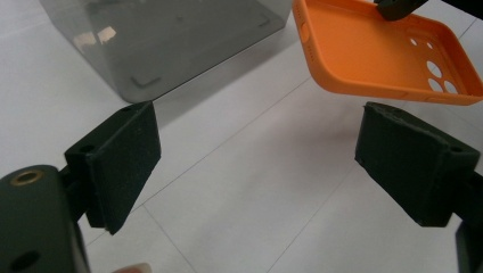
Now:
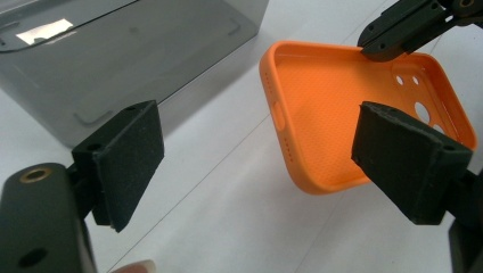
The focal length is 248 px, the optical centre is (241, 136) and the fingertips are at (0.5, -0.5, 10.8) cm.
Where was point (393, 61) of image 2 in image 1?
[407, 24]
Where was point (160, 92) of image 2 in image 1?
[203, 63]
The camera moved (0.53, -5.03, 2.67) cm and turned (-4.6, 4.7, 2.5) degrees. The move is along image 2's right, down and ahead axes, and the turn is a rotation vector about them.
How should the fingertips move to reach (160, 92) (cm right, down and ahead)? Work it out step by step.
In image 1: (203, 63)
Lens distortion: small
With the camera's turn undone = (203, 63) rotated by (4.6, -4.7, -2.5) degrees = (177, 42)
Parallax in y = 42 - 92 = -50 px
Pixels from centre = 42 - 136 = -94 px
Depth = (focal length × move down - pixels from centre × move ahead) / parallax = (248 × (-5.03) - (-94) × 2.67) / (-50) = (-1247.44 - (-250.98)) / (-50) = -996.46 / (-50) = 19.9 cm
Right of the camera = (x - centre x) × depth / focal length = (160 - 241) × 19.9 / 248 = -6.5 cm
Down from the camera = (y - centre y) × depth / focal length = (92 - 136) × 19.9 / 248 = -3.5 cm
Offset = (right, down, depth) - fingertips = (-6.5, -3.5, 19.9) - (0.5, -0.5, 10.8) = (-7.0, -3.0, 9.1) cm
If I closed now, would that point be between the fingertips? no
